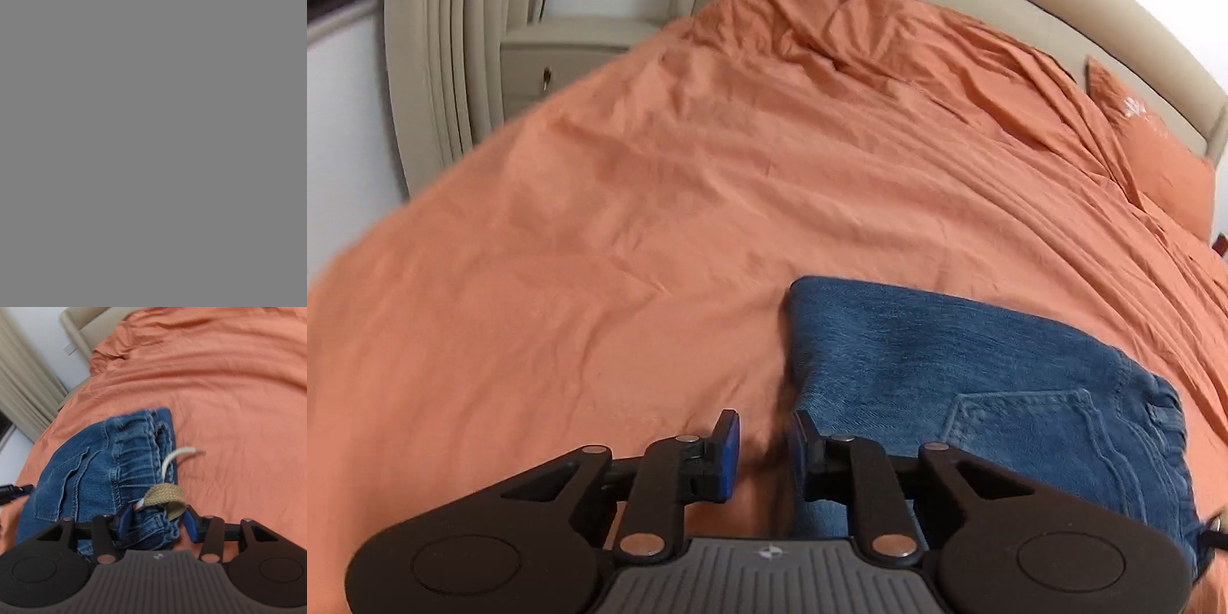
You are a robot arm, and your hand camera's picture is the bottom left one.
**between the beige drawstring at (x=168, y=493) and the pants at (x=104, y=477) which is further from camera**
My answer is the pants.

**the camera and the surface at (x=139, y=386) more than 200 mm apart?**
yes

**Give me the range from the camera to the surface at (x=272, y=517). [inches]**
It's roughly 5.1 in from the lens.

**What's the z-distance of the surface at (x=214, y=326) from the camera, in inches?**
17.8 in or so.

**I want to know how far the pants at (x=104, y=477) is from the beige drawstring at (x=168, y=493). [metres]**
~0.101 m

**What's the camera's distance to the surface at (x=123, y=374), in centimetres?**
Close to 49.2 cm.

